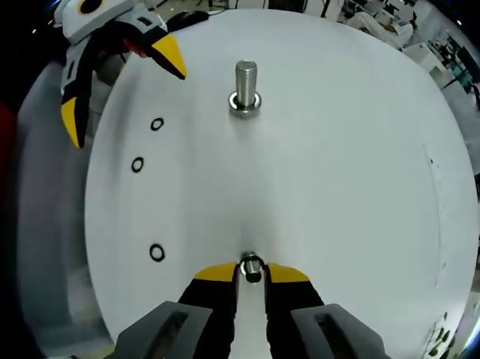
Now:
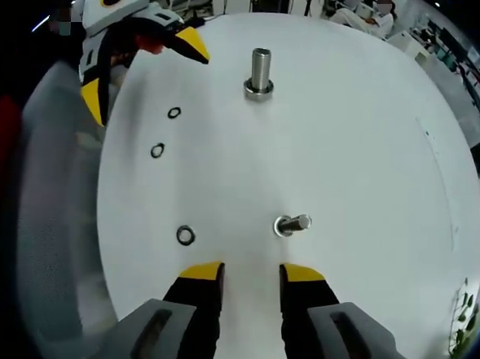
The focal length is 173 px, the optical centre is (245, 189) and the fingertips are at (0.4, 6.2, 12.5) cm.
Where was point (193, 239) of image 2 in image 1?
[164, 256]
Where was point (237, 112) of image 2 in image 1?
[221, 129]
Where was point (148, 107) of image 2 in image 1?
[134, 116]
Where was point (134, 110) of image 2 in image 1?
[122, 116]
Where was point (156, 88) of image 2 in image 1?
[143, 95]
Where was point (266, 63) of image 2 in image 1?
[251, 77]
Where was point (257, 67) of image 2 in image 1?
[242, 82]
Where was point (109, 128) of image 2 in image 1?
[97, 136]
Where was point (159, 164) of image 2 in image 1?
[139, 178]
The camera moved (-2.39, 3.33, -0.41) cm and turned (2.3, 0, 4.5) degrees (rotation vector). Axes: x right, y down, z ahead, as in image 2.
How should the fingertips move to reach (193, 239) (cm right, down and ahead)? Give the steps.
Same point in image 1: (164, 256)
Lens distortion: too large to triangulate
Depth ≈ 15.0 cm
Right of the camera ≈ -4.8 cm
Down from the camera ≈ 4.6 cm
From the fingertips = (right, down, depth) - fingertips = (-4.8, 4.6, 15.0) - (0.4, 6.2, 12.5) = (-5.2, -1.6, 2.5) cm
Between the fingers? no
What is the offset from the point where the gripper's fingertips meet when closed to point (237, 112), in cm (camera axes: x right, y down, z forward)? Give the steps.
Same point in image 1: (221, 129)
Lens distortion: too large to triangulate
Depth ≈ 18.7 cm
Right of the camera ≈ -0.9 cm
Down from the camera ≈ -8.9 cm
From the fingertips = (right, down, depth) - fingertips = (-0.9, -8.9, 18.7) - (0.4, 6.2, 12.5) = (-1.3, -15.1, 6.2) cm
Between the fingers? no
